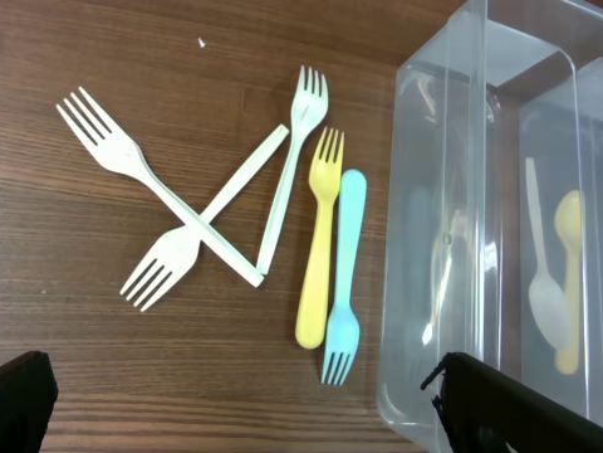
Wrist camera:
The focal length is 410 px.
- Picture this frame reflected across its vertical center line. On which side of the white fork near x=111, y=145, left or right, does the light blue fork near x=342, y=325 land?
- left
- Is less or more of the white fork near x=111, y=145 found on the photo's right half than on its left half?
- less
